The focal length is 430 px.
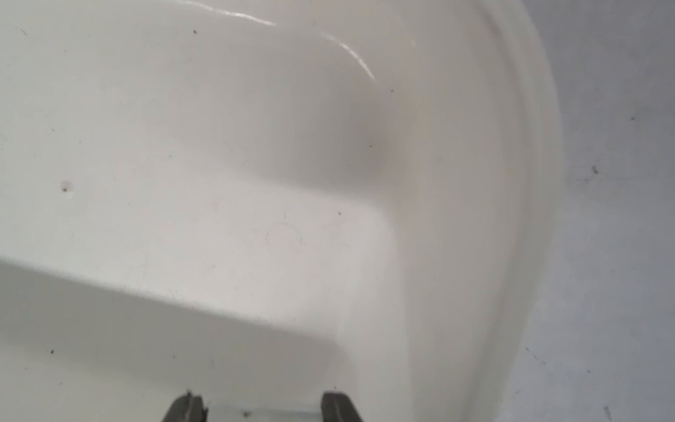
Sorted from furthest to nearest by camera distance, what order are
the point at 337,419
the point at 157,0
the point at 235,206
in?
the point at 235,206, the point at 157,0, the point at 337,419

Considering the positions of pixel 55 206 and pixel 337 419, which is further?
pixel 55 206

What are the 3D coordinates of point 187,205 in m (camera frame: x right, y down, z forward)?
(-0.051, -0.002, 0.139)

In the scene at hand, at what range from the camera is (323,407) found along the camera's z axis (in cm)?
9.3

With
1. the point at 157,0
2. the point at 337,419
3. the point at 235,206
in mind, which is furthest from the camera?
the point at 235,206

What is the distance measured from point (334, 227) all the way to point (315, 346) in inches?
1.66

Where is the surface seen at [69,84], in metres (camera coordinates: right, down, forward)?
(-0.087, -0.038, 0.125)

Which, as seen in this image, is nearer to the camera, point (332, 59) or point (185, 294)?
point (332, 59)

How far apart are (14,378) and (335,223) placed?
0.465ft

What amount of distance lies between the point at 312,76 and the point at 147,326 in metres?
0.103

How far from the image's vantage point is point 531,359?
0.163m

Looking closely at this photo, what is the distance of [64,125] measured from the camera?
0.422 feet

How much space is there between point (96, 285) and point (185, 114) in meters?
0.070

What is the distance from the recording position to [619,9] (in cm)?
13.3

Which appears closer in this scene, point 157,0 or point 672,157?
point 157,0

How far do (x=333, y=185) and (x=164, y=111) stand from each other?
5.9 centimetres

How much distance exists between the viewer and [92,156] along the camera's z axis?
0.132m

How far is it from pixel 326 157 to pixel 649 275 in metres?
0.108

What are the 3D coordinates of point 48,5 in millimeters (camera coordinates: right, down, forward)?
(-91, -60, 117)

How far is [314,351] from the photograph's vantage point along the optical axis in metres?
0.157

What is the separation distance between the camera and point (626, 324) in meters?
0.161

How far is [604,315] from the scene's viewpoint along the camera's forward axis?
6.28 inches

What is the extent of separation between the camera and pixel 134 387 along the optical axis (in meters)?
0.161
